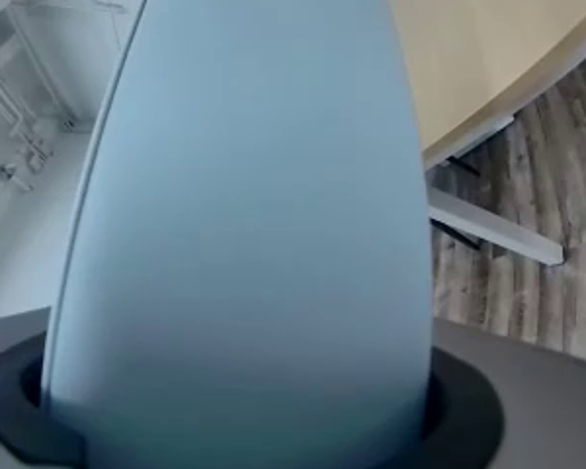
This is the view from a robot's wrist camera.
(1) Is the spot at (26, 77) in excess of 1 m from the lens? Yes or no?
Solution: Yes.
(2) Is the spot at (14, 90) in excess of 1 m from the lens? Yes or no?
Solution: Yes.
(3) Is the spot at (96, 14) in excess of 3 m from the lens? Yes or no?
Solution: No.
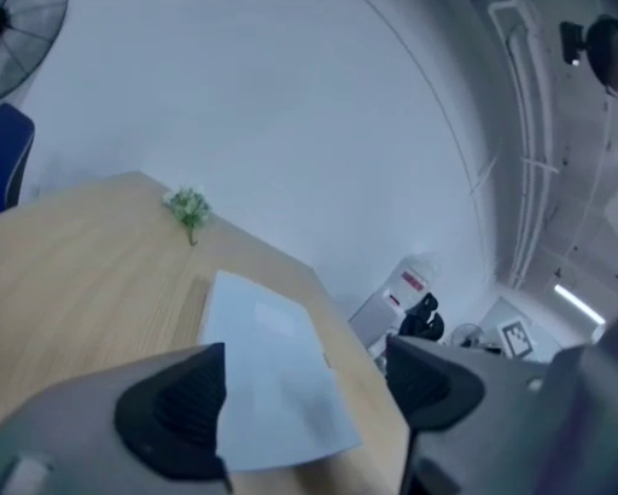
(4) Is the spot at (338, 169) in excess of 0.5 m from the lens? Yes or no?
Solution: Yes.
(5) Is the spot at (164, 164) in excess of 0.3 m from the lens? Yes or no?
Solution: Yes.
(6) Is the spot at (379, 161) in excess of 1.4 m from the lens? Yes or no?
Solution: No.
